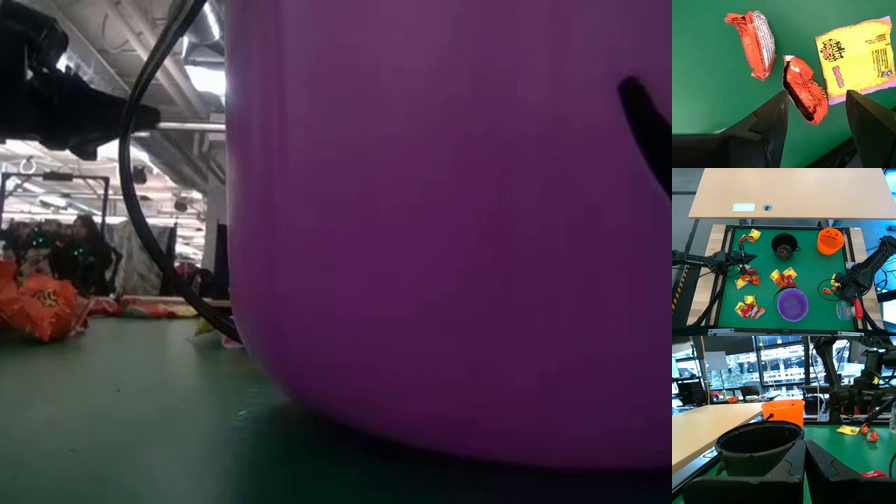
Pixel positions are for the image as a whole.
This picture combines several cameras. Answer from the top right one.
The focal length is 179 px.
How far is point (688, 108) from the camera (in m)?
0.19
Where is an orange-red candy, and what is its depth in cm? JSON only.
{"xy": [755, 35], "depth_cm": 15.9}
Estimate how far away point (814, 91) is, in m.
0.17
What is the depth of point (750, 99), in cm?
19.4
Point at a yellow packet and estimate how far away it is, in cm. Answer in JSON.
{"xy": [857, 60], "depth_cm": 18.4}
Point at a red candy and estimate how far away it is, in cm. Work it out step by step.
Location: (804, 96)
Edge pixels: (783, 56), (823, 117)
Size in the image = sqrt((823 - 783)^2 + (117 - 56)^2) = 73 px
True size: about 7.2 cm
Distance from the camera = focal length * true size / size in the image = 179 * 7.2 / 73 = 17.7 cm
